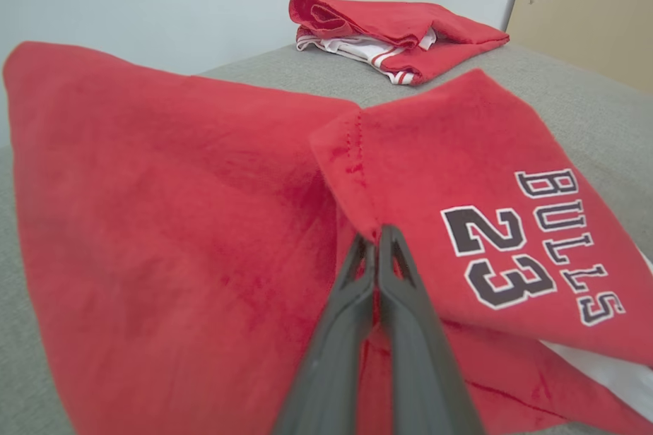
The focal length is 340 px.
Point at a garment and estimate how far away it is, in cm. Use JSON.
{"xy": [408, 37], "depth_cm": 32.0}
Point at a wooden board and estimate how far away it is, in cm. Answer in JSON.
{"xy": [608, 13], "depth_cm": 94.1}
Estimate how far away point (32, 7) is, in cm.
30.4
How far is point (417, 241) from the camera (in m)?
0.11
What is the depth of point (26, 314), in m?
0.13
